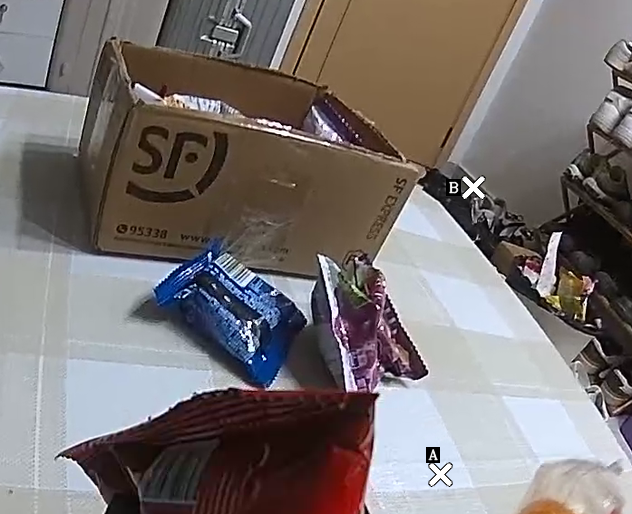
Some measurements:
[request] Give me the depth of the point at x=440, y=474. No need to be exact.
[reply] 28 cm
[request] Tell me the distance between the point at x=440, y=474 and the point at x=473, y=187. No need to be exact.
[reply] 264 cm
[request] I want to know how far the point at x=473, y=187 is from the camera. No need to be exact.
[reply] 277 cm
